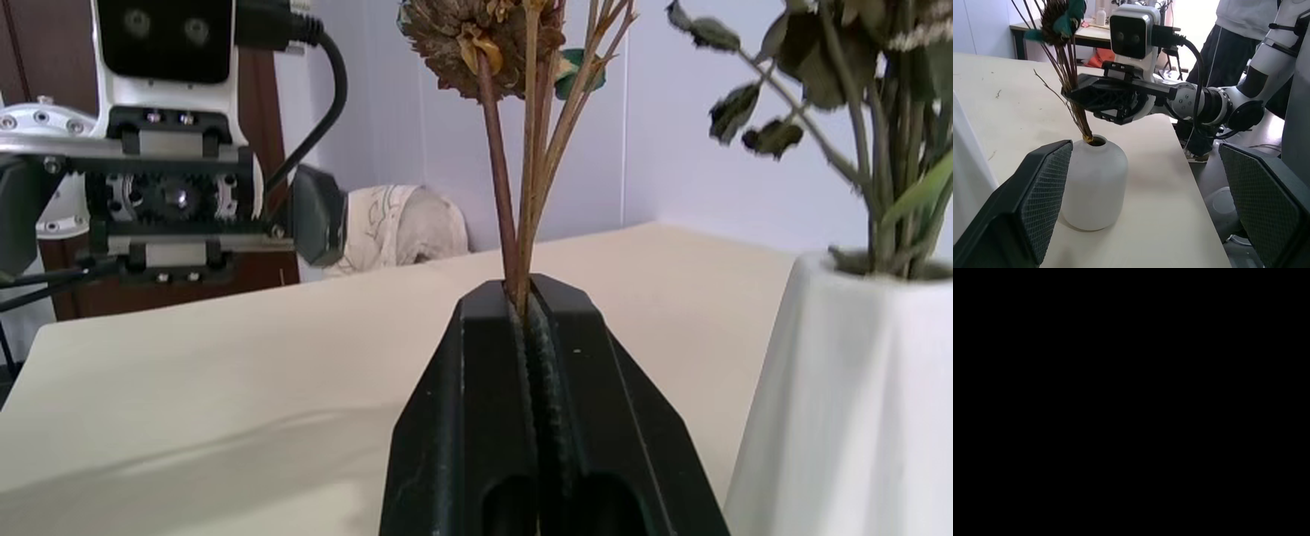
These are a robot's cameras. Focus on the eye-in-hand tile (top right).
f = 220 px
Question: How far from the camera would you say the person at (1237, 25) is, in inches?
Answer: Maybe 38.7 in.

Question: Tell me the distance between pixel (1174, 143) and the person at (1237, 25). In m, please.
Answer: 0.877 m or so.

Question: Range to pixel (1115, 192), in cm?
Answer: 21.8 cm or so.

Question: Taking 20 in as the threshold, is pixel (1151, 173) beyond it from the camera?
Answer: No

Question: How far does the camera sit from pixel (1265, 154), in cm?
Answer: 8.0 cm.

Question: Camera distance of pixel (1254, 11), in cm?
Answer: Depth: 93.6 cm.

